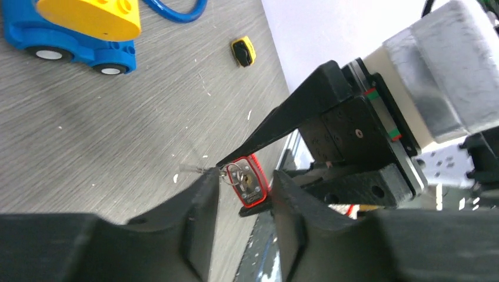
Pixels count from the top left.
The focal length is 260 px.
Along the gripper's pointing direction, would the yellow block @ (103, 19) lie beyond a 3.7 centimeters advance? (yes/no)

Yes

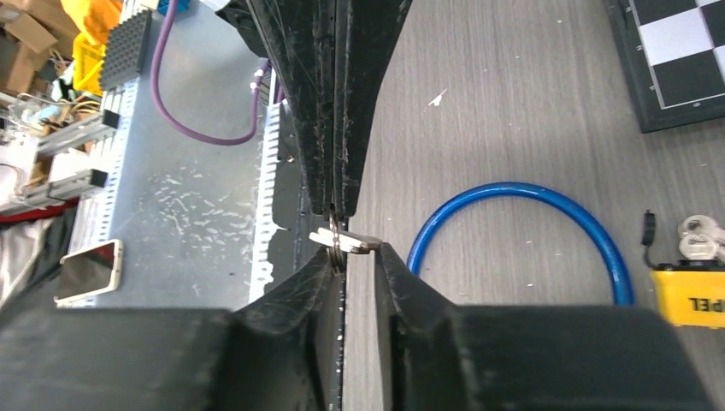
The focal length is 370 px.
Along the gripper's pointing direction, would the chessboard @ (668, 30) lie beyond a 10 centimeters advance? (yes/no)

Yes

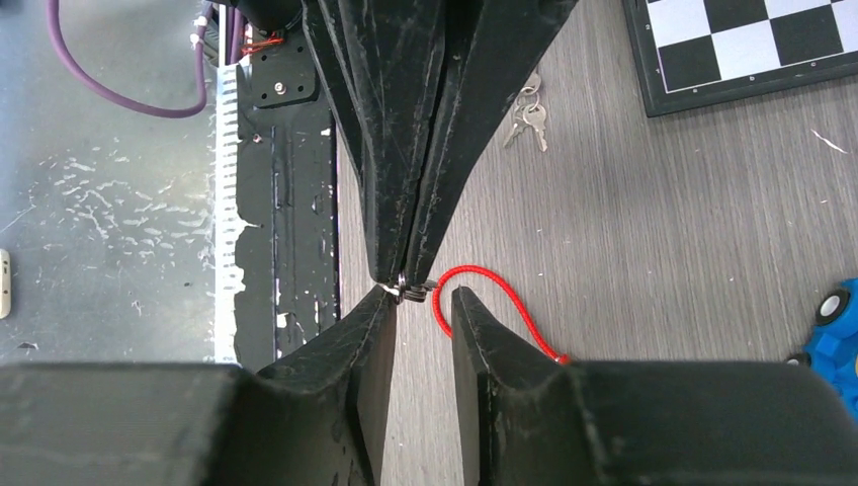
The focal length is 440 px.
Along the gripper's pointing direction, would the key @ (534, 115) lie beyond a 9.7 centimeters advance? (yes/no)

Yes

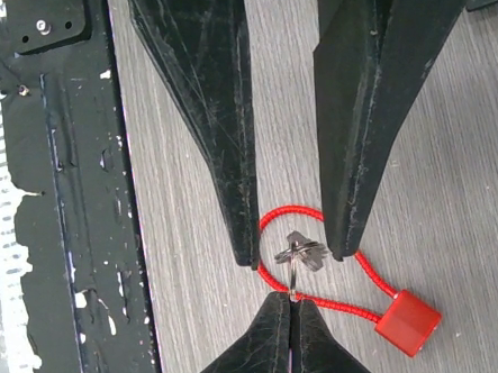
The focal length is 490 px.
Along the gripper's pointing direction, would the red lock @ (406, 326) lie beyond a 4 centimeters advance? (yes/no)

Yes

